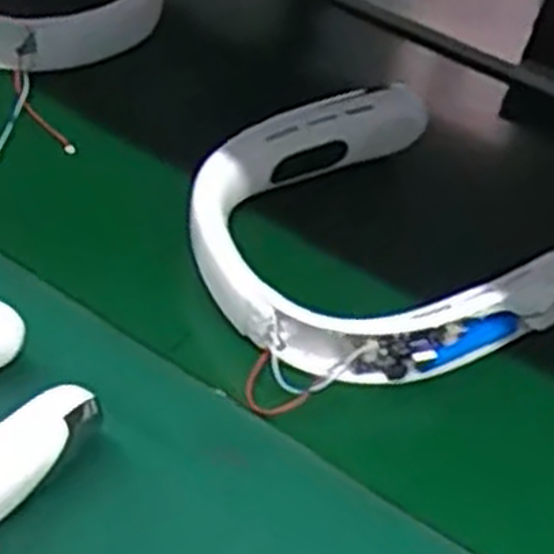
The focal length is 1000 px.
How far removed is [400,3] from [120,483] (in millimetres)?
692

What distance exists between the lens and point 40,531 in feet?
1.495

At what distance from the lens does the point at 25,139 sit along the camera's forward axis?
648 mm

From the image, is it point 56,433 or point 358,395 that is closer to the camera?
point 56,433

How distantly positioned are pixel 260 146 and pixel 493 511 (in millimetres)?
251

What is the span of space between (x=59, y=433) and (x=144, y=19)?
396 millimetres

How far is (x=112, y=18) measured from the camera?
71.6cm

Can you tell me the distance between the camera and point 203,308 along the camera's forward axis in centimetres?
58.7

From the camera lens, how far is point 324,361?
0.552 metres

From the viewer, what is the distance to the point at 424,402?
0.569 m

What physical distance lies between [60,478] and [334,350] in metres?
0.165

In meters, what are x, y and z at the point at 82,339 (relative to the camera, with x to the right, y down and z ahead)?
(-0.104, 0.033, 0.524)

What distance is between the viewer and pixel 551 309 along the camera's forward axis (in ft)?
1.920

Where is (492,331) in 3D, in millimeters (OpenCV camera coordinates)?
(119, 30, 576)

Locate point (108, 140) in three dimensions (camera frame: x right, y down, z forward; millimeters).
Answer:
(-115, -92, 665)

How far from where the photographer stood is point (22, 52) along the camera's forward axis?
68.8 centimetres

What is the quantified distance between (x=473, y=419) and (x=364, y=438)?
0.064 meters

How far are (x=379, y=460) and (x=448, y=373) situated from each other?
0.227ft

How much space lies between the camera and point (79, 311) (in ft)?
1.794
